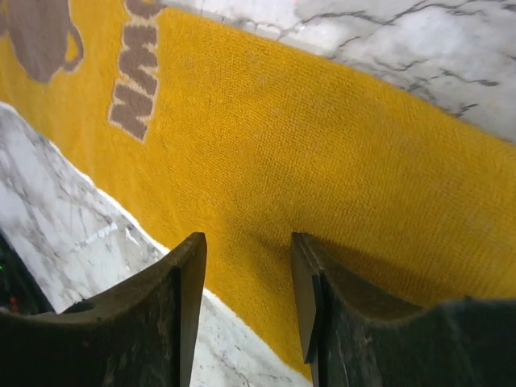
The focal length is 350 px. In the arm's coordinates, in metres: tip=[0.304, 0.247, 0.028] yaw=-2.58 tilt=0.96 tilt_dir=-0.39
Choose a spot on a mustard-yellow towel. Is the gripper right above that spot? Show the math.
Mustard-yellow towel: pixel (247, 143)
Where the gripper would land: (265, 234)
Error right in the picture ≈ -0.008 m
Error up in the picture ≈ 0.040 m
Picture right, in the arm's axes = (cos(yaw), sin(yaw)) = (cos(-2.58), sin(-2.58)) = (-0.846, -0.533)
Picture up, in the arm's axes = (-sin(yaw), cos(yaw)) = (0.533, -0.846)
Move = error right × picture right + error up × picture up = -0.008 × (-0.846, -0.533) + 0.040 × (0.533, -0.846) = (0.028, -0.030) m
Goal = tip + move = (0.304, 0.247) + (0.028, -0.030) = (0.332, 0.217) m
Distance to move = √(0.028² + (-0.030)²) = 0.041 m
Lined up (within 0.02 m)? 0.041 ≥ 0.02, so no
